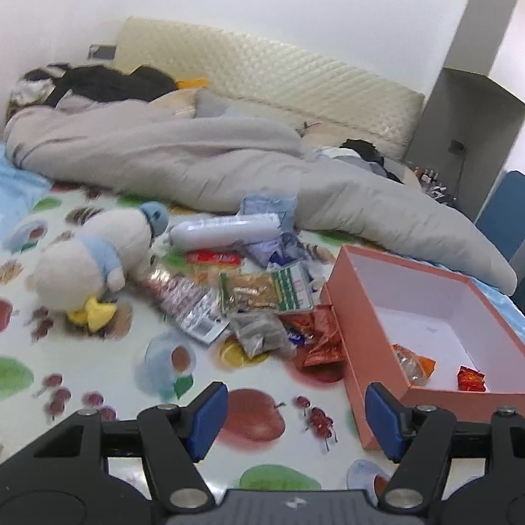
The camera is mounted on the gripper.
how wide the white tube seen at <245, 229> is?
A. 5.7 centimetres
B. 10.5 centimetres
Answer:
A
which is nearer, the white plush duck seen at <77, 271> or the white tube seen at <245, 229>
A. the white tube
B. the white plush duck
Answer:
B
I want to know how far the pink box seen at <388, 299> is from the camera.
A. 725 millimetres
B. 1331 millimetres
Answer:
A
